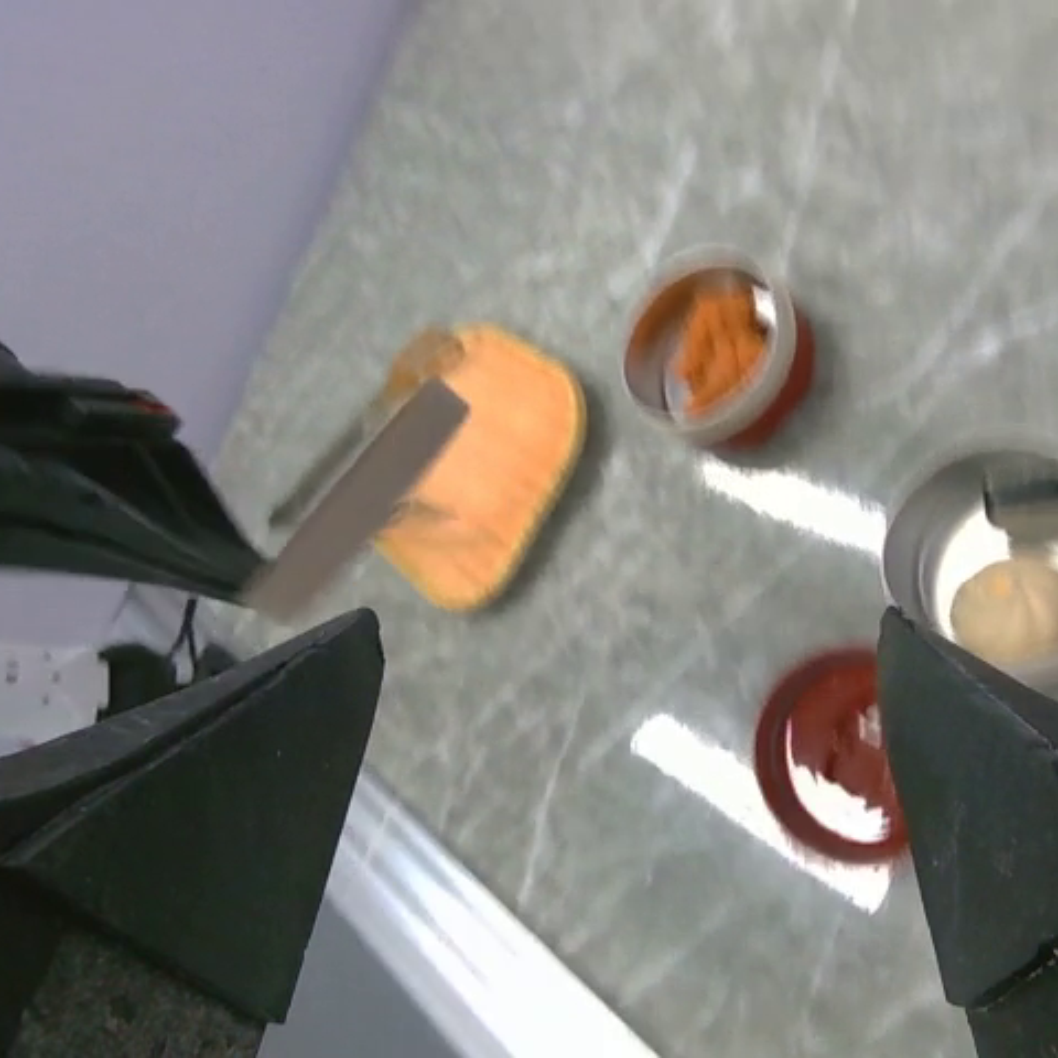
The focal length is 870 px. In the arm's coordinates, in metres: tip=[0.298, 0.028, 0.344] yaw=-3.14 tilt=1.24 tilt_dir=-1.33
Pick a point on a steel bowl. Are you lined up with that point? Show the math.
Steel bowl: pixel (922, 525)
Where the gripper would land if lowered straight down: (1039, 731)
Error right in the image ≈ -0.041 m
Error up in the image ≈ 0.103 m
Image right, in the arm's axes = (cos(yaw), sin(yaw)) = (cos(-3.14), sin(-3.14)) = (-1.000, -0.002)
Image up, in the arm's axes = (-sin(yaw), cos(yaw)) = (0.002, -1.000)
Move = error right · image right + error up · image up = -0.041 · (-1.000, -0.002) + 0.103 · (0.002, -1.000) = (0.041, -0.103) m
New position = tip + move = (0.298, 0.028) + (0.041, -0.103) = (0.339, -0.075) m
Length of the move = √(0.041² + (-0.103)²) = 0.111 m
Lined up (within 0.02 m)? 0.111 ≥ 0.02, so no
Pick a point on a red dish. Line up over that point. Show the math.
Red dish: pixel (827, 761)
Where the gripper would land if lowered straight down: (1039, 731)
Error right in the image ≈ -0.107 m
Error up in the image ≈ -0.014 m
Image right, in the arm's axes = (cos(yaw), sin(yaw)) = (cos(-3.14), sin(-3.14)) = (-1.000, -0.002)
Image up, in the arm's axes = (-sin(yaw), cos(yaw)) = (0.002, -1.000)
Move = error right · image right + error up · image up = -0.107 · (-1.000, -0.002) + (-0.014) · (0.002, -1.000) = (0.107, 0.014) m
New position = tip + move = (0.298, 0.028) + (0.107, 0.014) = (0.405, 0.042) m
Length of the move = √(0.107² + 0.014²) = 0.108 m
Lined up to begin with (within 0.02 m)? 0.108 ≥ 0.02, so no
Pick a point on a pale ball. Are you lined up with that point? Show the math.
Pale ball: pixel (1015, 607)
Where the gripper would land if lowered straight down: (1039, 731)
Error right in the image ≈ 0.006 m (measured parallel to the ground, though from here the point appears left of the landing spot)
Error up in the image ≈ 0.051 m
Image right, in the arm's axes = (cos(yaw), sin(yaw)) = (cos(-3.14), sin(-3.14)) = (-1.000, -0.002)
Image up, in the arm's axes = (-sin(yaw), cos(yaw)) = (0.002, -1.000)
Move = error right · image right + error up · image up = 0.006 · (-1.000, -0.002) + 0.051 · (0.002, -1.000) = (-0.006, -0.051) m
New position = tip + move = (0.298, 0.028) + (-0.006, -0.051) = (0.292, -0.023) m
Length of the move = √((-0.006)² + (-0.051)²) = 0.051 m
Lined up (within 0.02 m)? 0.051 ≥ 0.02, so no
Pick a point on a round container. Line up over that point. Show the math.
Round container: pixel (787, 386)
Where the gripper would land if lowered straight down: (1039, 731)
Error right in the image ≈ -0.111 m
Error up in the image ≈ 0.198 m
Image right, in the arm's axes = (cos(yaw), sin(yaw)) = (cos(-3.14), sin(-3.14)) = (-1.000, -0.002)
Image up, in the arm's axes = (-sin(yaw), cos(yaw)) = (0.002, -1.000)
Move = error right · image right + error up · image up = -0.111 · (-1.000, -0.002) + 0.198 · (0.002, -1.000) = (0.111, -0.198) m
New position = tip + move = (0.298, 0.028) + (0.111, -0.198) = (0.409, -0.170) m
Length of the move = √(0.111² + (-0.198)²) = 0.227 m
Lined up to begin with (within 0.02 m)? 0.227 ≥ 0.02, so no
